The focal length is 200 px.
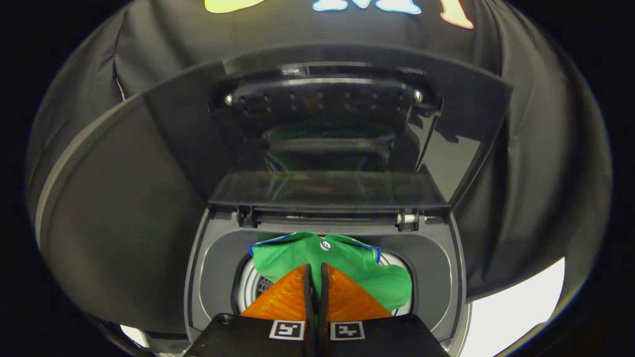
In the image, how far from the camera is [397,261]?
0.262m

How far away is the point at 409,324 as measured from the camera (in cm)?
5.6

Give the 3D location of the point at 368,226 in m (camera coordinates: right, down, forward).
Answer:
(0.064, 0.068, 0.240)

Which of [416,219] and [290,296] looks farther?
[416,219]

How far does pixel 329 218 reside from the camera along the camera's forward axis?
25.4 centimetres

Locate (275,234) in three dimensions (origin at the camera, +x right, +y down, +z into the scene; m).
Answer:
(-0.054, 0.080, 0.243)

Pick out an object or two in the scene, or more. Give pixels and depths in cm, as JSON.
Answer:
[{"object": "top-loading washing machine", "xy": [211, 278], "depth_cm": 21.0}]

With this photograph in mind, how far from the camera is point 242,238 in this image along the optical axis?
0.252 m

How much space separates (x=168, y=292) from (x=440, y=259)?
386 millimetres

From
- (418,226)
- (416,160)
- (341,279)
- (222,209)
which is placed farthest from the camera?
(222,209)

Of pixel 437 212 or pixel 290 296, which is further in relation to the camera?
pixel 437 212

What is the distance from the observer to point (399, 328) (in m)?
0.054

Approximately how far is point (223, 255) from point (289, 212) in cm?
11.9

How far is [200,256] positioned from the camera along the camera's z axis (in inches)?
8.40

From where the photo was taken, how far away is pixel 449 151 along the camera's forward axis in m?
0.181

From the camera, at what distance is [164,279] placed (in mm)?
190

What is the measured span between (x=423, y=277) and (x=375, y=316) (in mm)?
201

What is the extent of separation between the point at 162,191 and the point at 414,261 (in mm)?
369
